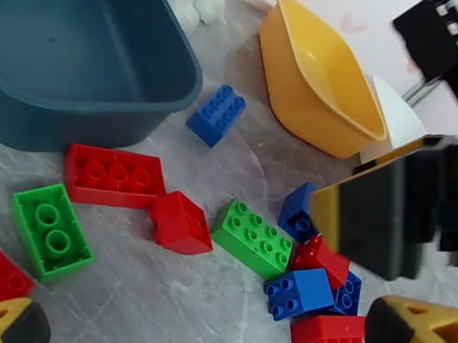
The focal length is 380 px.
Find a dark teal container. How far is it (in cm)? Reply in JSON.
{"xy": [81, 54], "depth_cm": 30.0}
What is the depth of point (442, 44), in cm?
16.6
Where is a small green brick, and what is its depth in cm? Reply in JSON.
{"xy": [240, 233], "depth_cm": 26.5}
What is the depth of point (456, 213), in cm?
15.0
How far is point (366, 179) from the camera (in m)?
0.166
